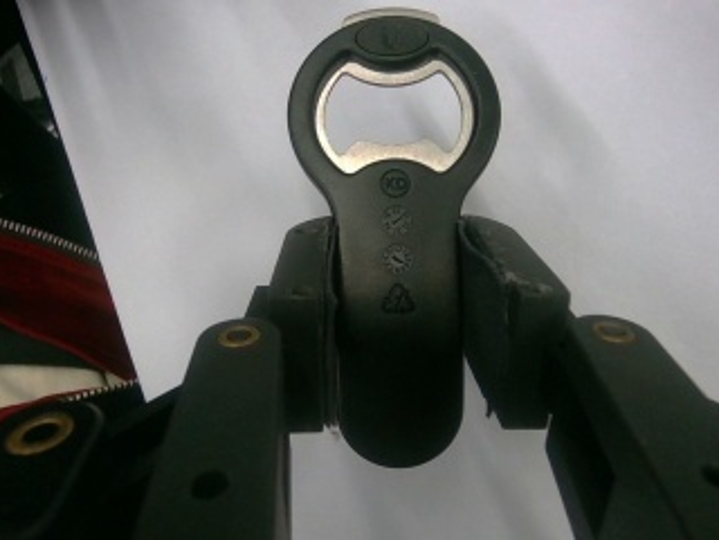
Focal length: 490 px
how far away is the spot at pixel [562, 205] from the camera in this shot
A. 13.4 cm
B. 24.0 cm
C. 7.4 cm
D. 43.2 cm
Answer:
A
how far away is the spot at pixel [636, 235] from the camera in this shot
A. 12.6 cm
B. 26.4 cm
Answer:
A
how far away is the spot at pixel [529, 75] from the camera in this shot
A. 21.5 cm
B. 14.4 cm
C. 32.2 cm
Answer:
B
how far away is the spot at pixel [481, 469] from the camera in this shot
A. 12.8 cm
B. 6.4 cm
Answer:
A
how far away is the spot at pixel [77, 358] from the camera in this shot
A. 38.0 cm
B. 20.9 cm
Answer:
B
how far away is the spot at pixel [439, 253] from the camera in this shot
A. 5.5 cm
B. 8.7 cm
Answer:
B
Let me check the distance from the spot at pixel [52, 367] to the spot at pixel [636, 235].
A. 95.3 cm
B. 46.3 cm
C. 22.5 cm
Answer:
C
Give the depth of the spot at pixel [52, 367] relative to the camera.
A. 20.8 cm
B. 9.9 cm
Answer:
A
